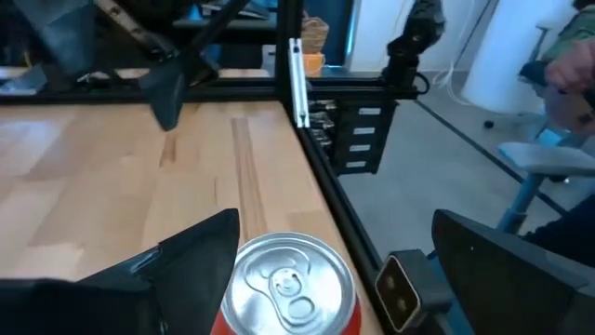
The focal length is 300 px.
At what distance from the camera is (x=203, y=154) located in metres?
0.40

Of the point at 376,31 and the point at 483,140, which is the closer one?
the point at 483,140

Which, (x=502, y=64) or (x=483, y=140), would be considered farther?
(x=502, y=64)

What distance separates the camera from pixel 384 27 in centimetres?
310.1

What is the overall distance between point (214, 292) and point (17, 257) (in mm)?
279

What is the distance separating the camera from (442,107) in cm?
272.7

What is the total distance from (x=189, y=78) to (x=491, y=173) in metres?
2.12

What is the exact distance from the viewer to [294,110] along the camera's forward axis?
1.634ft

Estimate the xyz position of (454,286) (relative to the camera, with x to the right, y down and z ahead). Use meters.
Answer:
(0.047, 0.035, 0.091)

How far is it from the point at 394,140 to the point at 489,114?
1.21m

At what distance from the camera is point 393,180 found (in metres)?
1.76

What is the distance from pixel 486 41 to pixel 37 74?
306.9 cm

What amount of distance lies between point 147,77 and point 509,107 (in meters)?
3.09

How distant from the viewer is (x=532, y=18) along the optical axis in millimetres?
2242

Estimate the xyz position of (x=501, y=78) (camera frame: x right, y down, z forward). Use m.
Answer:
(1.722, -0.787, 2.549)

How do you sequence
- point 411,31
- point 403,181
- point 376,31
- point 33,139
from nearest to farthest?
1. point 33,139
2. point 411,31
3. point 403,181
4. point 376,31

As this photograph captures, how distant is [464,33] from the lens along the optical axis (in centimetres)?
313.6

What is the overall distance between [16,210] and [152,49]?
217 mm

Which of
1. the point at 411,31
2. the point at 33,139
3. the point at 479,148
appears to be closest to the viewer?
the point at 33,139

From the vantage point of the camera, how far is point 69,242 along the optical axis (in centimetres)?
27.1

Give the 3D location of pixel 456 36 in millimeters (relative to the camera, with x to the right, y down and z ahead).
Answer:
(1656, -1415, 3152)

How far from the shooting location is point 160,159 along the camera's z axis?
38.6cm

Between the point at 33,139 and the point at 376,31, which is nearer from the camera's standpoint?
the point at 33,139
